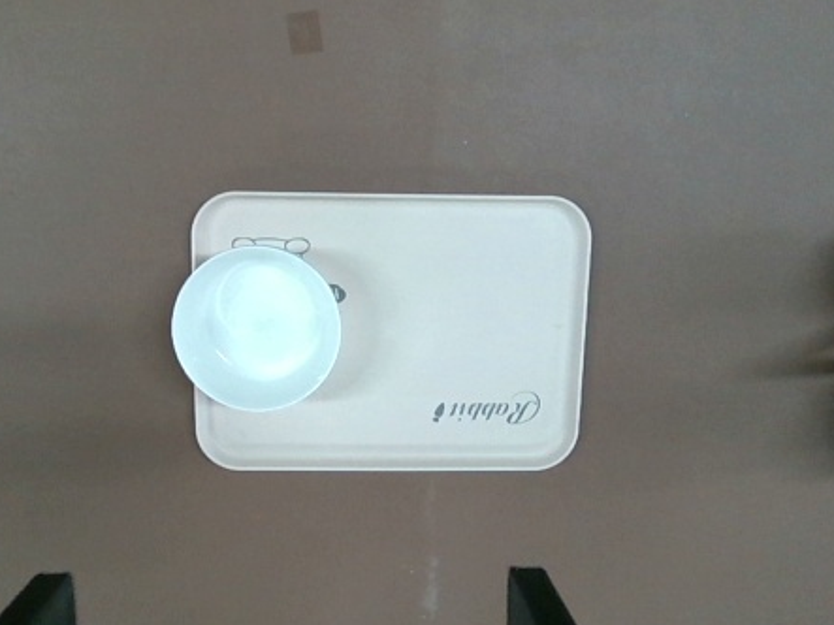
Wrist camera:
Query: Set the gripper width for the white bowl seen at (x=258, y=326): how wide is it (inches)?
Result: 4.7
Query: Camera-to-white bowl seen at (x=258, y=326) range (inches)?
Result: 21.7
Query: If I'm looking through this camera, how far away is the cream tray seen at (x=465, y=319) (inches)?
Result: 22.6
Query: Straight-line distance, the white bowl seen at (x=258, y=326) to the cream tray seen at (x=465, y=319) (inches)?
Result: 6.4
